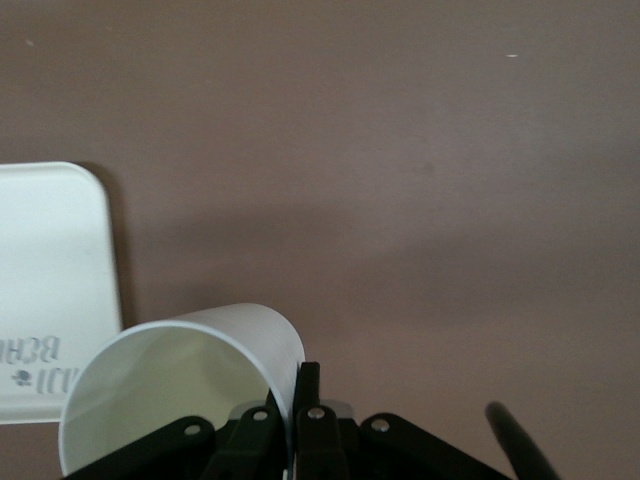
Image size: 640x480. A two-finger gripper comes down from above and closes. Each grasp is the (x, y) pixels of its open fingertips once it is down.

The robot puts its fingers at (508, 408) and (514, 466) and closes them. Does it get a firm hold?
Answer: Yes

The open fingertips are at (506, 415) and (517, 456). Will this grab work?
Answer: Yes

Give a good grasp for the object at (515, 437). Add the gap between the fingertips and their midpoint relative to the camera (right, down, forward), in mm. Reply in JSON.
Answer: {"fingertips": [[506, 420], [516, 451]], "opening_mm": 31, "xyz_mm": [163, 168, 330]}

